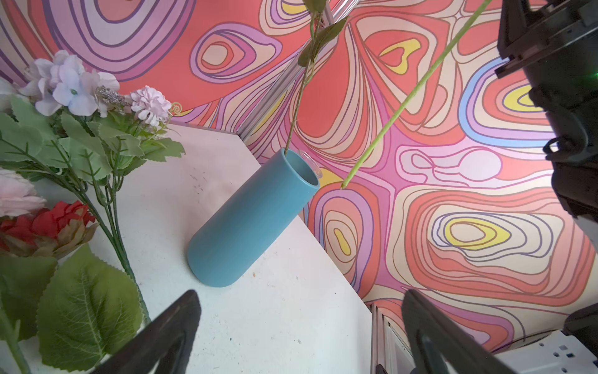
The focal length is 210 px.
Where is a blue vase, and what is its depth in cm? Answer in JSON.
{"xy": [258, 212], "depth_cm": 26.3}
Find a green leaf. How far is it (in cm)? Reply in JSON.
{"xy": [90, 310], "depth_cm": 17.8}
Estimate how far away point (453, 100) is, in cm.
57.2
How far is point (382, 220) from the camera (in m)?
0.663
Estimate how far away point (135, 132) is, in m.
0.231
